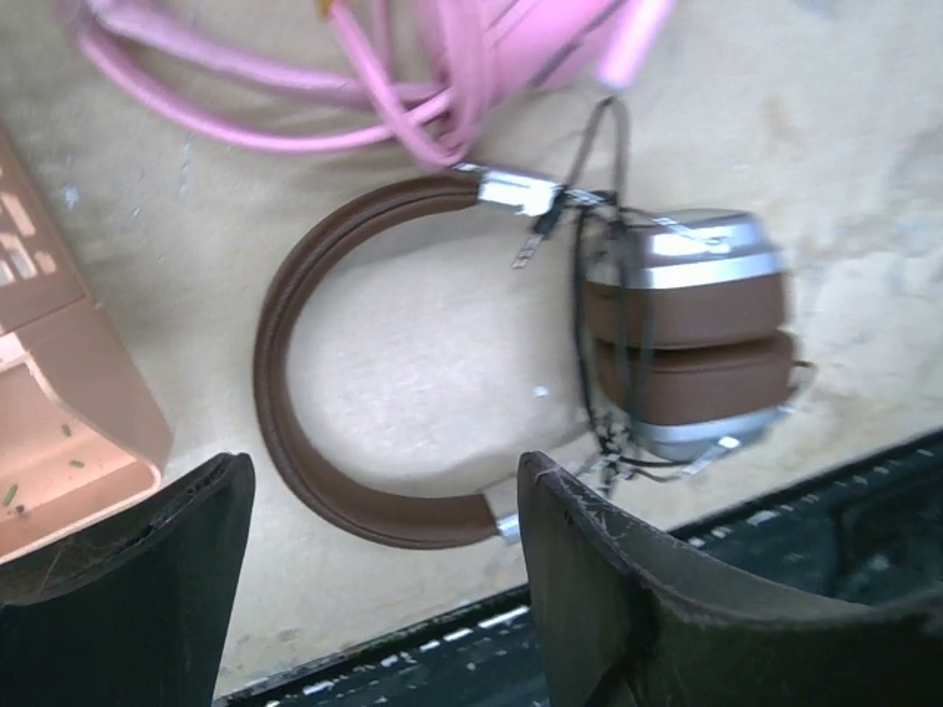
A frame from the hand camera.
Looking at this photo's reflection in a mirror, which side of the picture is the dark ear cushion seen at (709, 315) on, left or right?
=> Left.
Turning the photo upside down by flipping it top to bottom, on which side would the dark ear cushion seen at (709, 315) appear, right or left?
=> Right.
